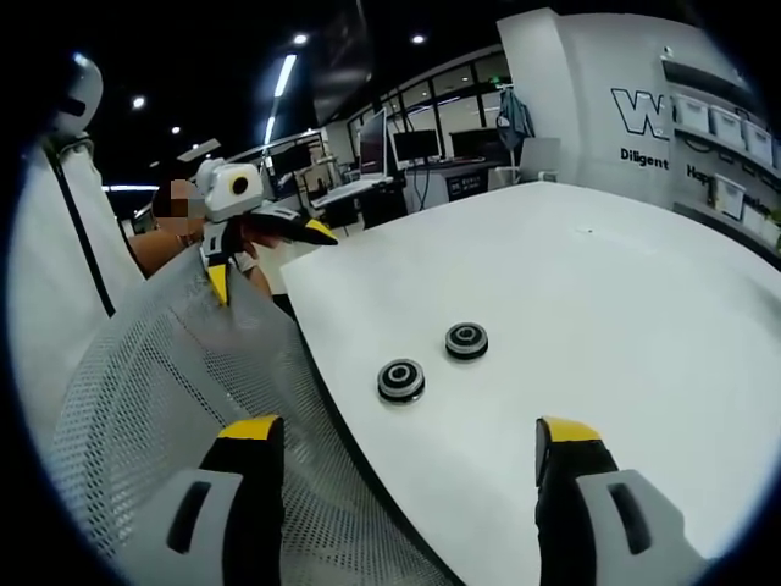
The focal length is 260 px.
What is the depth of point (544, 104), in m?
1.53
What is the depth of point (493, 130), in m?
2.58
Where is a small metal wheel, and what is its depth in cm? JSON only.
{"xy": [399, 379], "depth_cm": 21.9}
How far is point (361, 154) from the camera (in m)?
0.92
